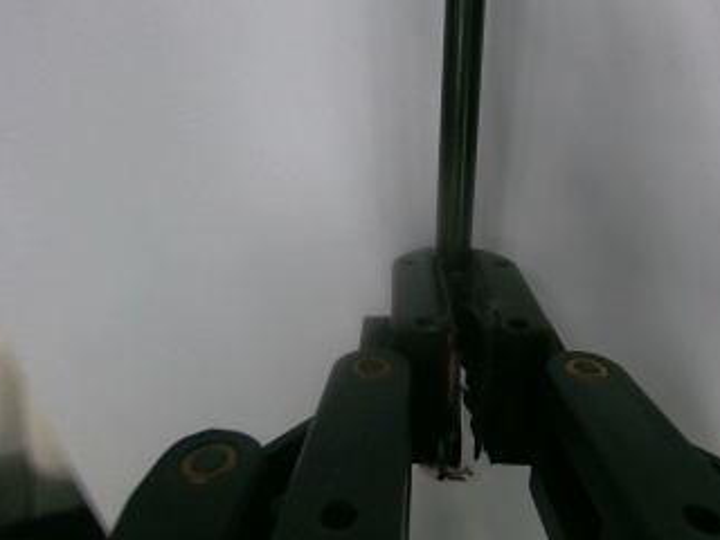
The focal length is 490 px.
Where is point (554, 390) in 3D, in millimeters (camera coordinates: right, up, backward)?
(27, -17, -65)

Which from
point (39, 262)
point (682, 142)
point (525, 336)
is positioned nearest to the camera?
point (525, 336)

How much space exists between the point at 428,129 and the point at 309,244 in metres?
0.041

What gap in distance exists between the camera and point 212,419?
0.441ft

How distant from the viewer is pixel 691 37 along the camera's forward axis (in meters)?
0.110

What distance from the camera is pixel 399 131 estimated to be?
12.0 centimetres

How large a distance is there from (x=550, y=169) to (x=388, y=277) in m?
0.048

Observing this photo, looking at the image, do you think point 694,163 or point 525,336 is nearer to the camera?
point 525,336

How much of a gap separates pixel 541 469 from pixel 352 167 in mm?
81

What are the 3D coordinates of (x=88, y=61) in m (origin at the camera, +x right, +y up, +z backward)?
(-0.066, 0.051, -0.125)

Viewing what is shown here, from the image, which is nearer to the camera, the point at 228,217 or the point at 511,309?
the point at 511,309

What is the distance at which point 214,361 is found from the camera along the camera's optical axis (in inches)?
5.20

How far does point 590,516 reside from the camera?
0.191ft

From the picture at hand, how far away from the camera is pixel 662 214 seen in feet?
0.379

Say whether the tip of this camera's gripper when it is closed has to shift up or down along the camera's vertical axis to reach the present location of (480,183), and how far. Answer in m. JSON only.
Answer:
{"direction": "up", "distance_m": 0.028}

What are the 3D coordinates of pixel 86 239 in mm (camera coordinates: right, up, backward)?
(-70, 8, -131)

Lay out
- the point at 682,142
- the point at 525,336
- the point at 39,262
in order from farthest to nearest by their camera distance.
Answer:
1. the point at 39,262
2. the point at 682,142
3. the point at 525,336

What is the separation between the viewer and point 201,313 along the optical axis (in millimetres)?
131

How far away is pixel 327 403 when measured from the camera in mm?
64

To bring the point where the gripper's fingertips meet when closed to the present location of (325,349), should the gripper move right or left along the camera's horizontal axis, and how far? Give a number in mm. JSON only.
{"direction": "left", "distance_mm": 27}

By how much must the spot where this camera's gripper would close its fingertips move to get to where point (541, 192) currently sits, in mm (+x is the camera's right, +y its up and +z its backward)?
(26, 26, -7)

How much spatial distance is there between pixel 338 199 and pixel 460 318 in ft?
0.165

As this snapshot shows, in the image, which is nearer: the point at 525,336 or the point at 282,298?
the point at 525,336

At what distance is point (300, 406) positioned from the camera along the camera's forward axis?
131 mm

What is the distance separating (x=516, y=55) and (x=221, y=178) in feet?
0.257

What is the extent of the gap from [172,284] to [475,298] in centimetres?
8.2

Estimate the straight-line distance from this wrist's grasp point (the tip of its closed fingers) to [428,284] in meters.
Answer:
0.024
